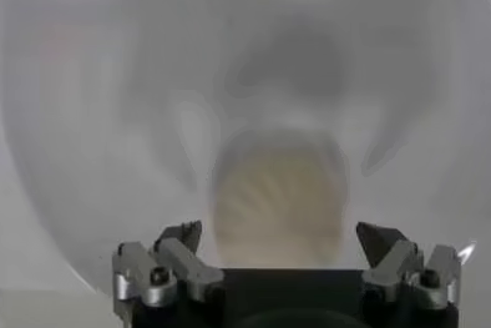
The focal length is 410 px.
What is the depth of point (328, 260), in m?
0.27
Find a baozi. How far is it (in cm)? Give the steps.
Pixel: (279, 196)
Edge pixels: (214, 208), (342, 208)
Span in pixels = 342 - 214 = 128 px
True span ≈ 8.3 cm
Distance from the camera = focal length × true span / span in pixels = 410 × 8.3 / 128 = 26.6 cm
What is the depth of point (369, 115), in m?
0.27
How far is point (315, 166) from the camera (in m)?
0.26
